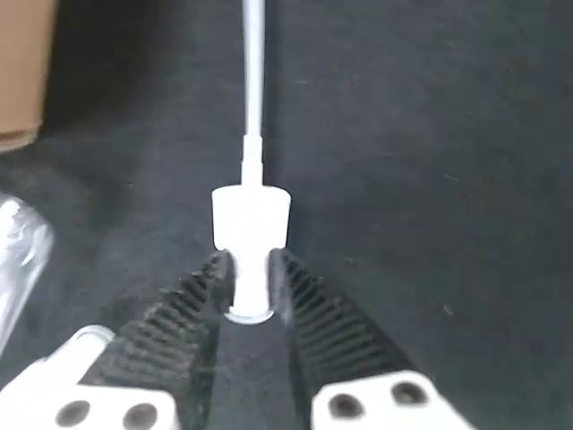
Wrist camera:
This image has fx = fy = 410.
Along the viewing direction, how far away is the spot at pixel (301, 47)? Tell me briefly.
Looking through the camera, the spot at pixel (301, 47) is about 12.2 centimetres away.

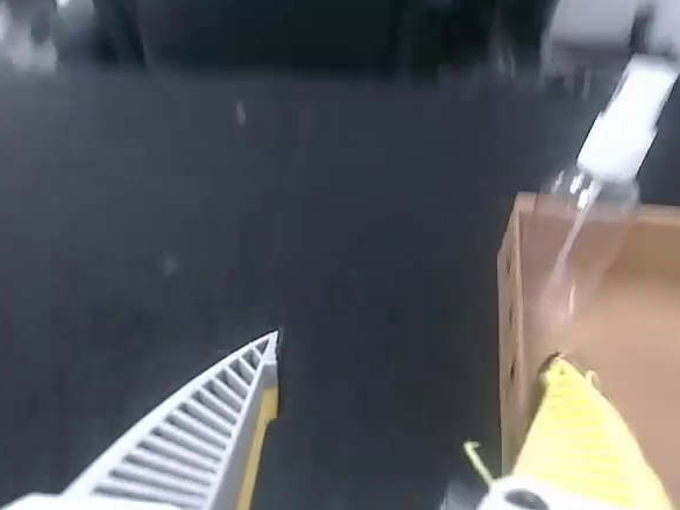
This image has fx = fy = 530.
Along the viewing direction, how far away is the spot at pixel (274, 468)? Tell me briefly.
Looking through the camera, the spot at pixel (274, 468) is about 24.7 centimetres away.

